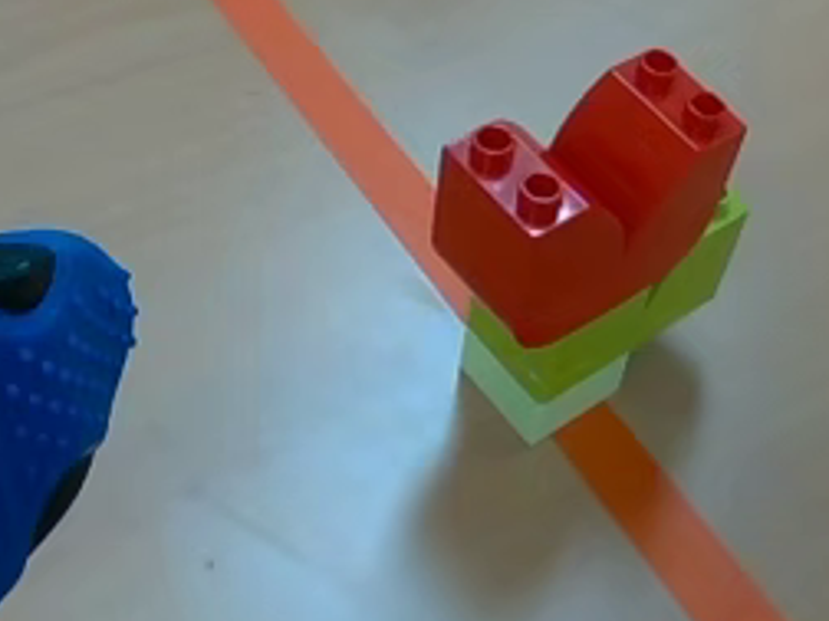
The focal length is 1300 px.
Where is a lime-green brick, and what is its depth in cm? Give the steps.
Pixel: (695, 284)
Endpoints: (648, 336), (747, 209)
Span in the image = sqrt((747 - 648)^2 + (336 - 209)^2) = 161 px
Real span: about 4.2 cm
Depth = focal length * real span / span in the image = 1300 * 4.2 / 161 = 33.9 cm
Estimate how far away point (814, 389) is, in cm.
35.9
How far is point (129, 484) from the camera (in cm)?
31.7
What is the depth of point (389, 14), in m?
0.428
